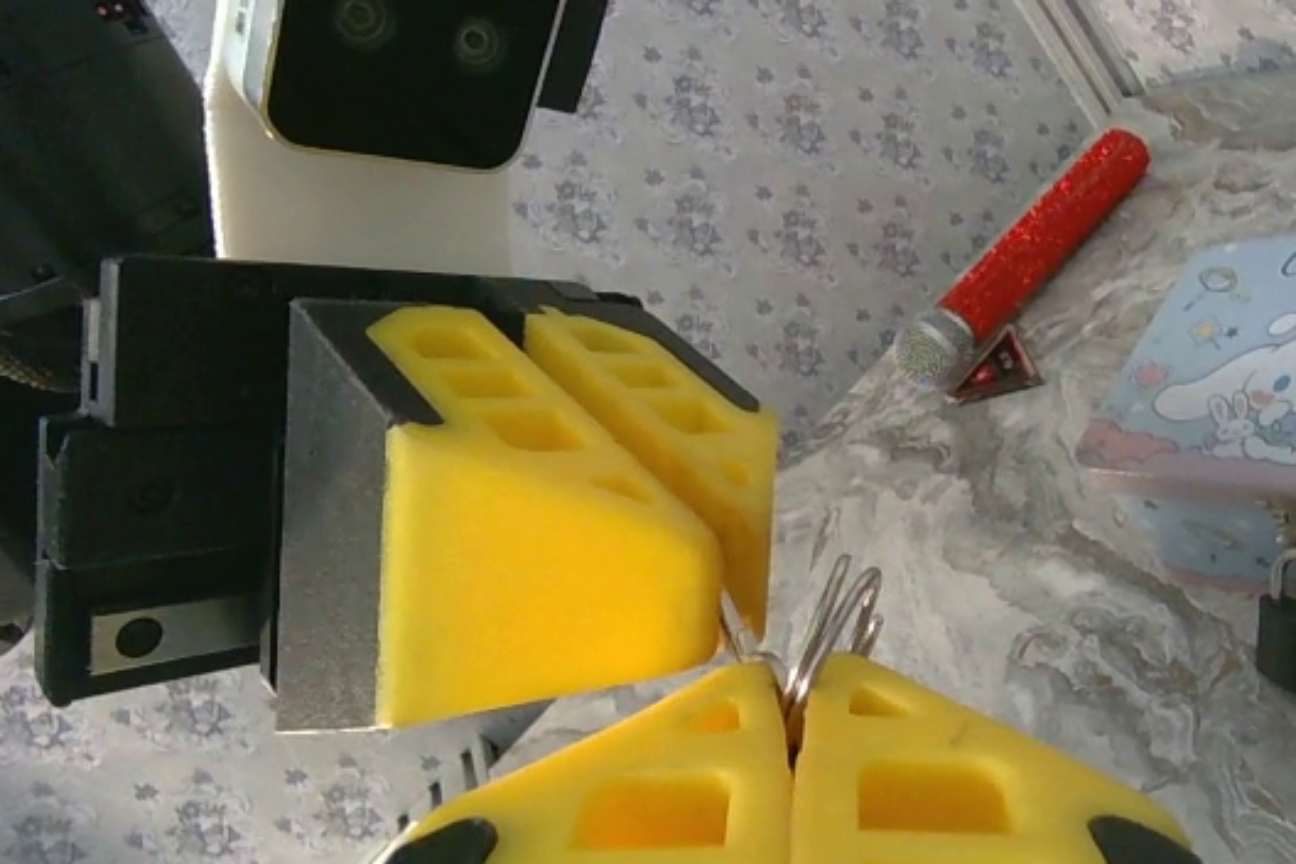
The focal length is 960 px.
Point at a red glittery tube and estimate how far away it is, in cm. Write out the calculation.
Position in the image: (1068, 209)
Edge pixels: (1028, 211), (1072, 254)
Span in pixels = sqrt((1072 - 1028)^2 + (254 - 211)^2) = 62 px
Real span ≈ 4.1 cm
Distance = focal length * real span / span in pixels = 960 * 4.1 / 62 = 63.5 cm
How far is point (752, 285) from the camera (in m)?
0.74
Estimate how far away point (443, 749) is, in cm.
68.7
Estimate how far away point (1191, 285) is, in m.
0.41
